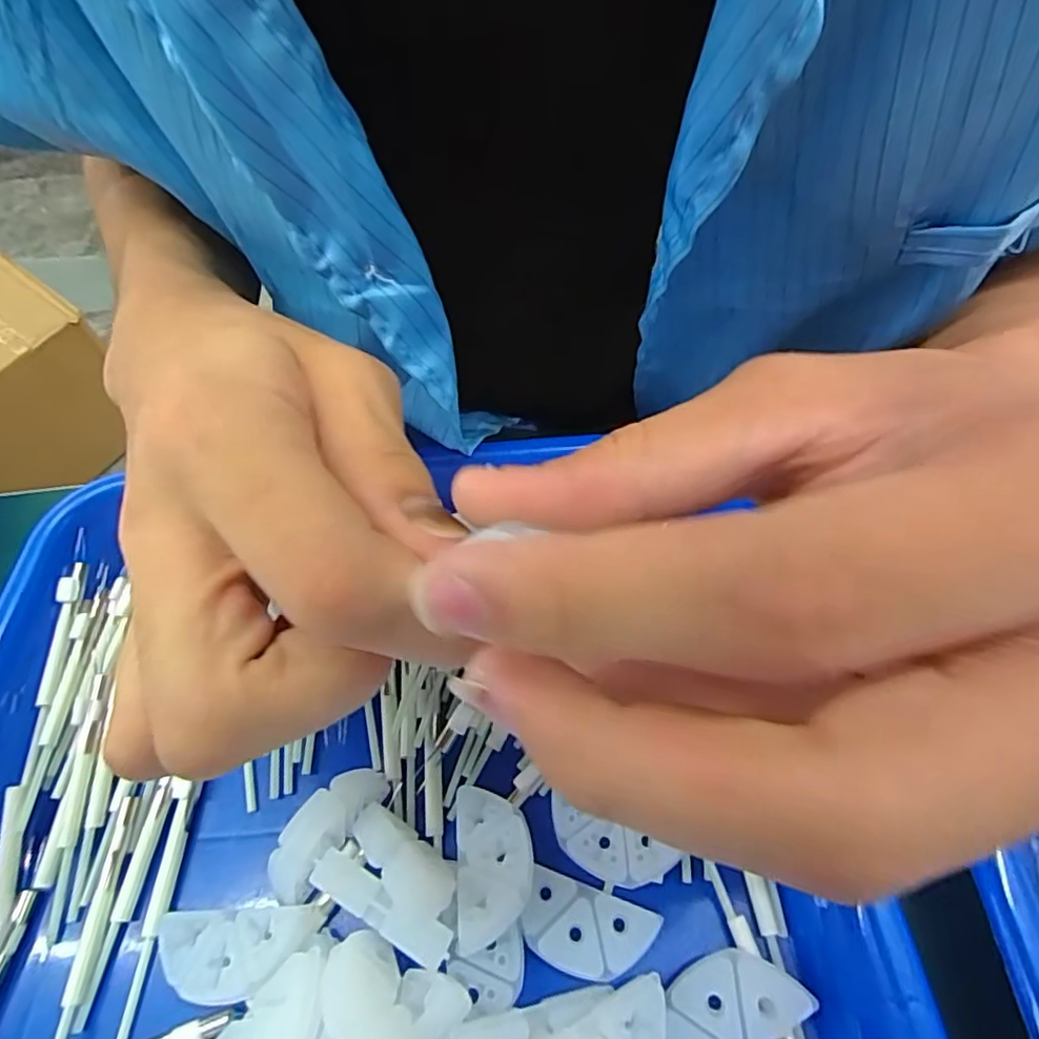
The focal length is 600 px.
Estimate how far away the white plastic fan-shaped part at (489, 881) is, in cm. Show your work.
Edges: (474, 786), (478, 952)
Actual size ≈ 4.3 cm
Size in the image = sqrt((478 - 474)^2 + (952 - 786)^2) = 166 px
Distance = focal length * actual size / size in the image = 600 * 4.3 / 166 = 15.5 cm
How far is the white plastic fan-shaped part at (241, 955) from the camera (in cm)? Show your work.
Edges: (158, 937), (324, 919)
Actual size ≈ 4.2 cm
Size in the image = sqrt((324 - 158)^2 + (937 - 919)^2) = 167 px
Distance = focal length * actual size / size in the image = 600 * 4.2 / 167 = 15.1 cm
